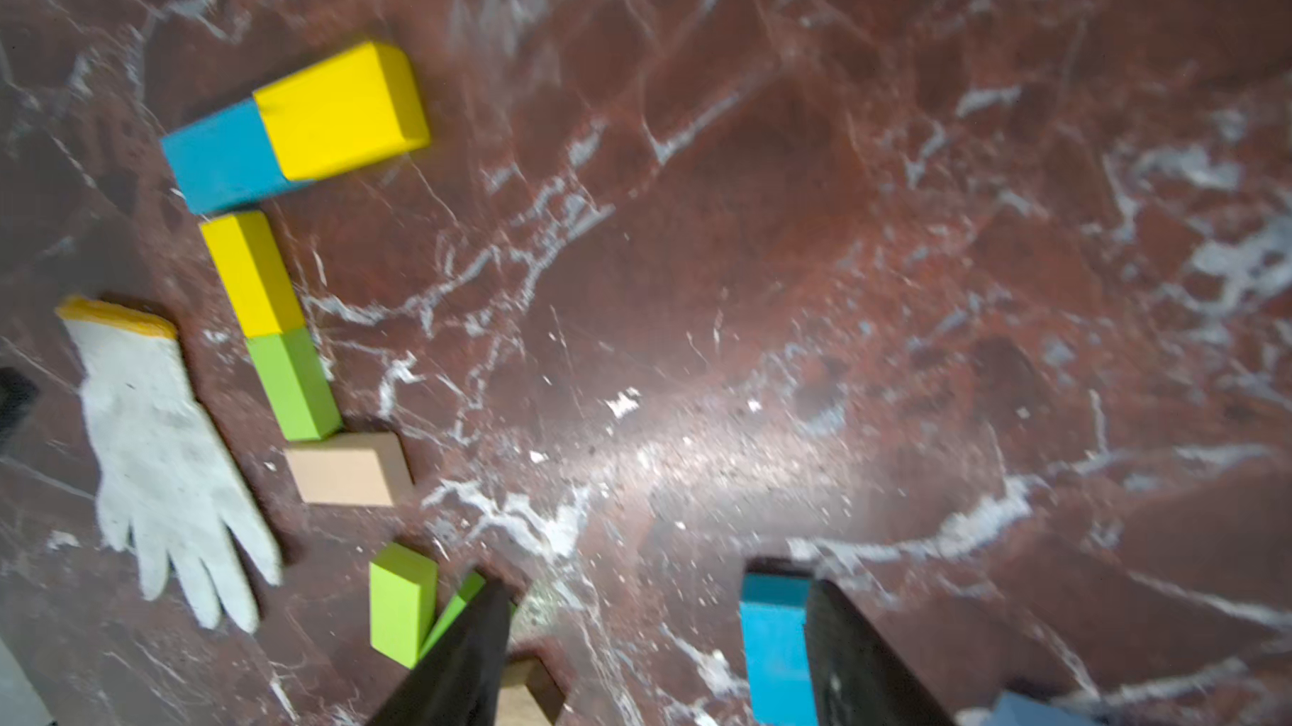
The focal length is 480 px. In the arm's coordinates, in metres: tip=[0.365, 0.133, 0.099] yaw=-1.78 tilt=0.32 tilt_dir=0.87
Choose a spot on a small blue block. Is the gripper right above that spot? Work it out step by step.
Small blue block: at (219, 153)
Where the gripper would land: (728, 393)
Offset right in the picture ~ -0.206 m
Offset up in the picture ~ 0.079 m
Picture right, in the arm's axes = (cos(yaw), sin(yaw)) = (cos(-1.78), sin(-1.78)) = (-0.208, -0.978)
Picture up, in the arm's axes = (-sin(yaw), cos(yaw)) = (0.978, -0.208)
Move = offset right * picture right + offset up * picture up = -0.206 * (-0.208, -0.978) + 0.079 * (0.978, -0.208) = (0.120, 0.185) m
Target = tip + move = (0.365, 0.133) + (0.120, 0.185) = (0.485, 0.318) m
Distance to move = sqrt(0.120**2 + 0.185**2) = 0.221 m
Lined up (within 0.02 m)? 0.221 >= 0.02, so no
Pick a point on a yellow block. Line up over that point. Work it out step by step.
Yellow block: at (342, 115)
Where the gripper would land: (728, 393)
Offset right in the picture ~ -0.140 m
Offset up in the picture ~ 0.091 m
Picture right, in the arm's axes = (cos(yaw), sin(yaw)) = (cos(-1.78), sin(-1.78)) = (-0.208, -0.978)
Picture up, in the arm's axes = (-sin(yaw), cos(yaw)) = (0.978, -0.208)
Move = offset right * picture right + offset up * picture up = -0.140 * (-0.208, -0.978) + 0.091 * (0.978, -0.208) = (0.118, 0.118) m
Target = tip + move = (0.365, 0.133) + (0.118, 0.118) = (0.483, 0.251) m
Distance to move = sqrt(0.118**2 + 0.118**2) = 0.167 m
Lined up before the move (within 0.02 m)? 0.167 >= 0.02, so no
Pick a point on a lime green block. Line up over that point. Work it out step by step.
Lime green block: at (285, 356)
Where the gripper would land: (728, 393)
Offset right in the picture ~ -0.200 m
Offset up in the picture ~ -0.004 m
Picture right, in the arm's axes = (cos(yaw), sin(yaw)) = (cos(-1.78), sin(-1.78)) = (-0.208, -0.978)
Picture up, in the arm's axes = (-sin(yaw), cos(yaw)) = (0.978, -0.208)
Move = offset right * picture right + offset up * picture up = -0.200 * (-0.208, -0.978) + (-0.004) * (0.978, -0.208) = (0.038, 0.196) m
Target = tip + move = (0.365, 0.133) + (0.038, 0.196) = (0.403, 0.329) m
Distance to move = sqrt(0.038**2 + 0.196**2) = 0.200 m
Lined up before the move (within 0.02 m)? 0.200 >= 0.02, so no
